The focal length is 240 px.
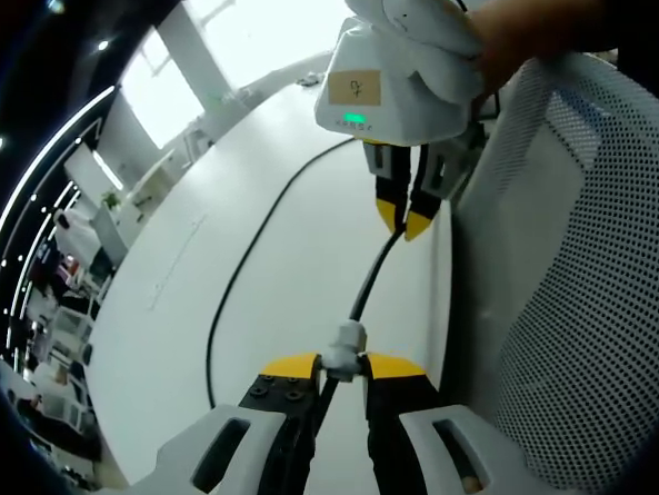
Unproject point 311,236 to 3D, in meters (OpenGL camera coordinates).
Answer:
(-0.026, 0.016, -0.346)

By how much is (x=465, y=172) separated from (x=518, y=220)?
7.7cm

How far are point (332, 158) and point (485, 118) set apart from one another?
3.460 feet

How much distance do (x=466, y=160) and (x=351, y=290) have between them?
0.185m

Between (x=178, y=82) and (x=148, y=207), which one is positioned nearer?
(x=178, y=82)

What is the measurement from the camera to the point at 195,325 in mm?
326

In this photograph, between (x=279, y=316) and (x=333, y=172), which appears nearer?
(x=279, y=316)

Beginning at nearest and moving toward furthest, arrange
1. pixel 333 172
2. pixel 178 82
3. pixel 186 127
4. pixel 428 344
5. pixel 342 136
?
1. pixel 428 344
2. pixel 333 172
3. pixel 342 136
4. pixel 178 82
5. pixel 186 127

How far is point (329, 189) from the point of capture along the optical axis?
0.406 metres

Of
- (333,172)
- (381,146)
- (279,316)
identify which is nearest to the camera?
(381,146)

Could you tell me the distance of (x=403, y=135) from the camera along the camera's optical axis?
7.5cm

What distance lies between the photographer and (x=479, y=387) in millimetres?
147

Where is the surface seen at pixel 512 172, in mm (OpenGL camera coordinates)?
(157, 66, -151)

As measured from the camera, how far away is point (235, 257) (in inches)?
15.41

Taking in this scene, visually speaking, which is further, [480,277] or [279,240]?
[279,240]

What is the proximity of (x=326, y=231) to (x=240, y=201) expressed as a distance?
28.6cm

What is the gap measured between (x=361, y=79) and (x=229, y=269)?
371 millimetres

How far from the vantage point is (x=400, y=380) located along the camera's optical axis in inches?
3.12

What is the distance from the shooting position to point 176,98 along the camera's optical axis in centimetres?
224.9

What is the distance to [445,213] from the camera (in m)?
0.275

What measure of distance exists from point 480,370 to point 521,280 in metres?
0.087

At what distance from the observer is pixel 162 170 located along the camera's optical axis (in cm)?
240.8

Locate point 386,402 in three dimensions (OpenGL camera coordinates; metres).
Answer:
(0.019, -0.054, -0.068)
